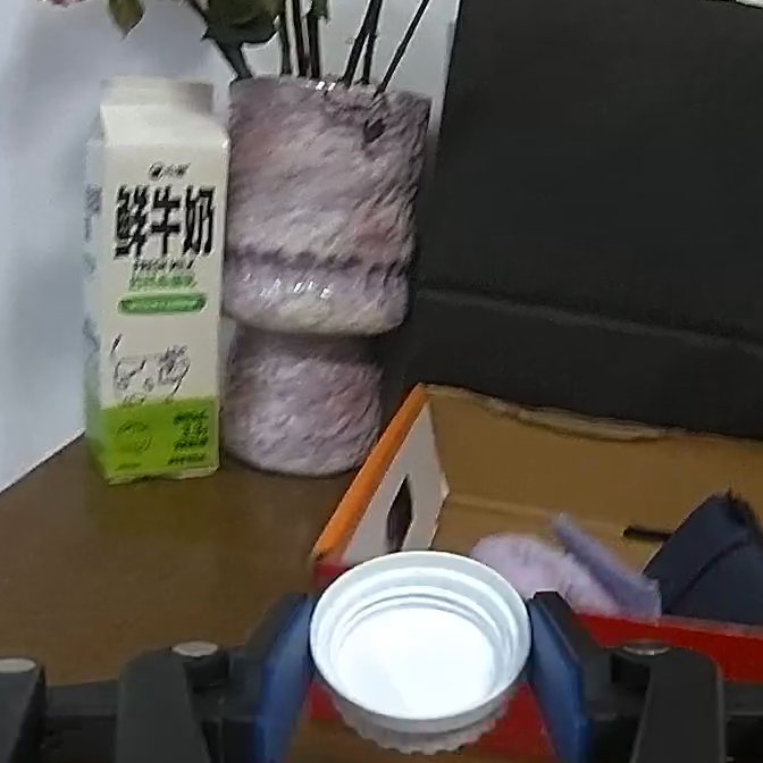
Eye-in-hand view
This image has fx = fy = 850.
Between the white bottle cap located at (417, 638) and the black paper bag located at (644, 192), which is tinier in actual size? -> the white bottle cap
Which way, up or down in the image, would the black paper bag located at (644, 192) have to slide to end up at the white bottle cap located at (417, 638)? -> down
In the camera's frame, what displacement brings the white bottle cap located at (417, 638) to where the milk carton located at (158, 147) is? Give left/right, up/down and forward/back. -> left: 14.7 centimetres; up: 18.3 centimetres; forward: 30.5 centimetres
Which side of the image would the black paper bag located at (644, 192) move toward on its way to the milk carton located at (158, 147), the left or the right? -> left
